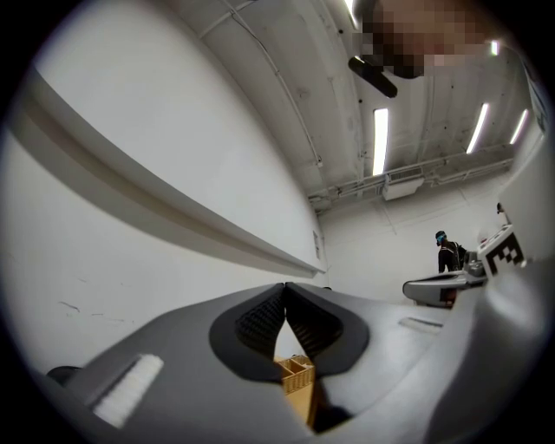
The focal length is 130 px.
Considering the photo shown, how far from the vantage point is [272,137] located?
5.585 feet

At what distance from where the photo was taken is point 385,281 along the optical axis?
2258 millimetres

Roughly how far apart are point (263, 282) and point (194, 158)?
0.977 meters

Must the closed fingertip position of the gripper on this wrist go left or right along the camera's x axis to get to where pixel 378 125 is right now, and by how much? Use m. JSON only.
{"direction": "right", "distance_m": 1.278}

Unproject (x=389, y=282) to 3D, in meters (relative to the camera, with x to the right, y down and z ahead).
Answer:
(2.417, 1.361, 2.205)

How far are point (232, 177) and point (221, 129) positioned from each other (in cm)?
35.9

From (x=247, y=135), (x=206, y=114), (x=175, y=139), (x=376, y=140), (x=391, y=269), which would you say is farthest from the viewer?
(x=391, y=269)

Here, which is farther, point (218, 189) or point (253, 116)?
point (253, 116)

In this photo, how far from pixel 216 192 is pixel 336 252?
3.153m

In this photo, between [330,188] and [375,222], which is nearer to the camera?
[330,188]

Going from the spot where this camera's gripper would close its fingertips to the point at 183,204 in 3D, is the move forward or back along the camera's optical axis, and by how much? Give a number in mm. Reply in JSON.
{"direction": "forward", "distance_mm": 380}

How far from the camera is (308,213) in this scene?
2.561m

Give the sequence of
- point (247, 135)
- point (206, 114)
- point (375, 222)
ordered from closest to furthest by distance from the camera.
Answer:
1. point (206, 114)
2. point (247, 135)
3. point (375, 222)

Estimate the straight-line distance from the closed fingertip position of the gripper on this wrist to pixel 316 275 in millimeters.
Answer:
2616

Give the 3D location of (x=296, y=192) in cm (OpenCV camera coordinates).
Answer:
(27.0, -46.9, 210.7)

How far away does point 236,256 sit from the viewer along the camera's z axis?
834mm

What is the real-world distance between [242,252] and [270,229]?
278 millimetres

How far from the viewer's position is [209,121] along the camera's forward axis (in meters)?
0.624

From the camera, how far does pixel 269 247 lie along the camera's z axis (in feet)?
3.313

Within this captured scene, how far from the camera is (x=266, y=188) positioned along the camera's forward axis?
111.4 cm

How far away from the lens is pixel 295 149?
191.7 centimetres

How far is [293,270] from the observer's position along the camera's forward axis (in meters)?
1.638

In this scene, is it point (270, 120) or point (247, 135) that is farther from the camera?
point (270, 120)

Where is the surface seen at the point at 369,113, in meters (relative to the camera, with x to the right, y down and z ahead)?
(1.510, -1.805, 1.551)

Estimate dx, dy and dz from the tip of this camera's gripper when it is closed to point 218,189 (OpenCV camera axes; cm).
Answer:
(-31.4, -20.8, 49.3)

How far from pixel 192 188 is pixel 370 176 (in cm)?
279.3

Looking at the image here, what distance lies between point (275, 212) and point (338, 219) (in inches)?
109.21
